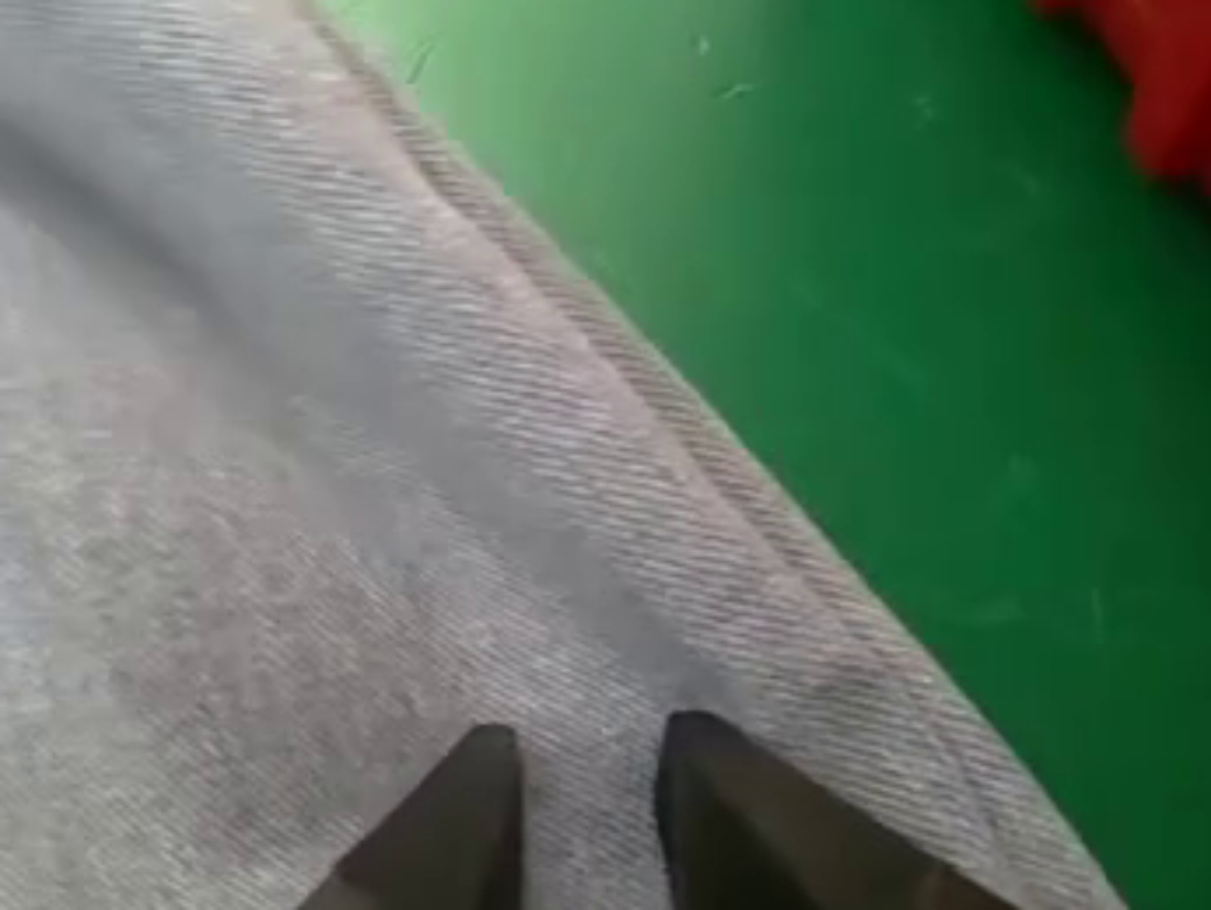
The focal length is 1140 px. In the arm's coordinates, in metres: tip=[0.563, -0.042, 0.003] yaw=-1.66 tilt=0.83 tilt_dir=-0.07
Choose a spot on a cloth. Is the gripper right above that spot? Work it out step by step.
Cloth: pixel (29, 456)
Where the gripper would land: (590, 799)
Offset right in the picture ≈ -0.059 m
Offset up in the picture ≈ 0.036 m
Picture right, in the arm's axes = (cos(yaw), sin(yaw)) = (cos(-1.66), sin(-1.66)) = (-0.089, -0.996)
Picture up, in the arm's axes = (-sin(yaw), cos(yaw)) = (0.996, -0.089)
Move = offset right * picture right + offset up * picture up = -0.059 * (-0.089, -0.996) + 0.036 * (0.996, -0.089) = (0.041, 0.056) m
New position = tip + move = (0.563, -0.042) + (0.041, 0.056) = (0.604, 0.014) m
Distance to move = sqrt(0.041^2 + 0.056^2) = 0.069 m
Lined up (within 0.02 m)? 0.069 >= 0.02, so no
